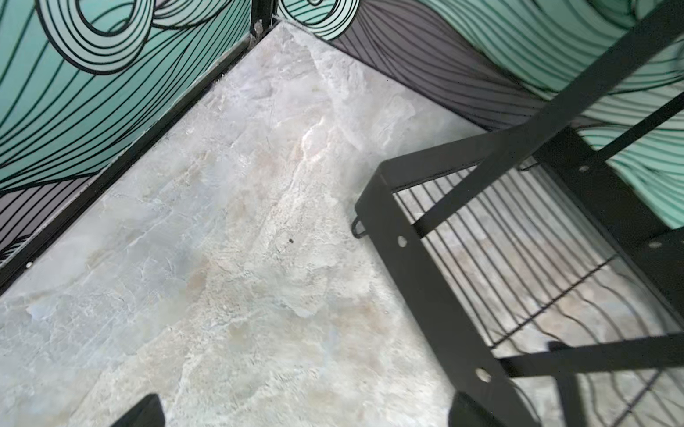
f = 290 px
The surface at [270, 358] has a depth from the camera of 20 centimeters.
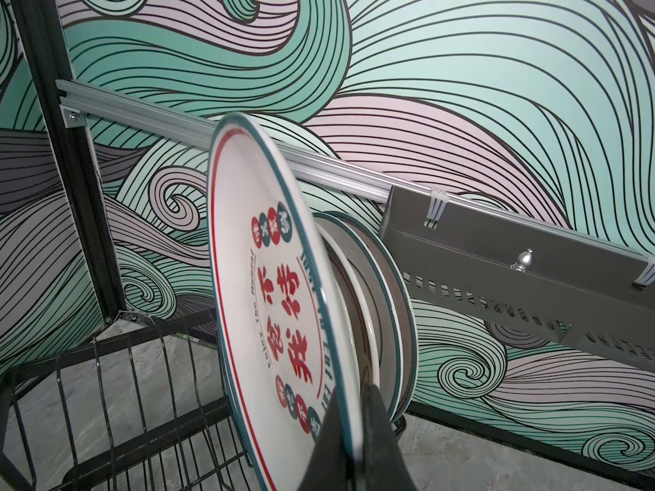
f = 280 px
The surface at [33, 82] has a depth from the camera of 40 centimeters.
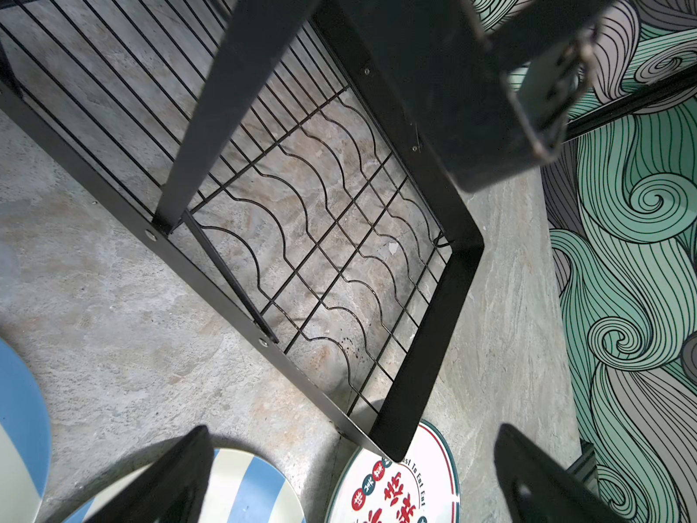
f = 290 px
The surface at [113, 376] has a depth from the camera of 20 centimeters.
